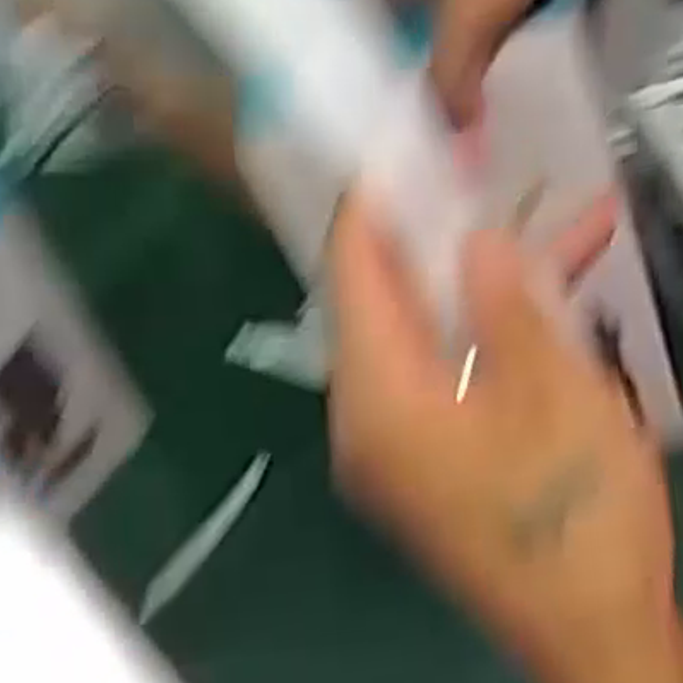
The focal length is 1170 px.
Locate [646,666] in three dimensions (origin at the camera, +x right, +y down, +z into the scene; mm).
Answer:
(71, 76, 262)

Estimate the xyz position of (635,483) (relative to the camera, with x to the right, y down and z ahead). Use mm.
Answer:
(69, 33, 270)

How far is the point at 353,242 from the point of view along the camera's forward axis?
284 mm

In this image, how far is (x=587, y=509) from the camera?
26.2 cm

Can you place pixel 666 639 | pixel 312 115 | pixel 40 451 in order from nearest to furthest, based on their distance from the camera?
pixel 666 639 → pixel 312 115 → pixel 40 451

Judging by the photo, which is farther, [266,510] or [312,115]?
[266,510]

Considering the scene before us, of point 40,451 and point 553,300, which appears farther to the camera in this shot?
point 40,451

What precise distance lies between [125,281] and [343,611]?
0.283 m

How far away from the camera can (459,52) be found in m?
0.496

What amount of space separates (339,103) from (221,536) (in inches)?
19.57

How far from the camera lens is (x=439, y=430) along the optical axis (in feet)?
0.895

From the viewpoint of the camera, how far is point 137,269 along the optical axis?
0.873 meters

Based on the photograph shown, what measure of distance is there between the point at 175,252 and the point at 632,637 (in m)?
0.662

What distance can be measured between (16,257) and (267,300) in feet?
0.952

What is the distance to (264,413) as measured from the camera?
0.900 m

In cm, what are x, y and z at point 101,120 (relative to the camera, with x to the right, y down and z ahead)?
(-17.7, -16.3, 95.4)

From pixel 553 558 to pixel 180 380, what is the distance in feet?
2.118

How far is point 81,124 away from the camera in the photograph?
0.959 metres

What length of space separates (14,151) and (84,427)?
0.329 m

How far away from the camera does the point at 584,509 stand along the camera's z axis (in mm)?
262

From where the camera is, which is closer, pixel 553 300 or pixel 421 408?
pixel 421 408

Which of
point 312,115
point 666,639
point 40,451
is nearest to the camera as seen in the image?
point 666,639

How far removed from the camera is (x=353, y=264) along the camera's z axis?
0.922 feet
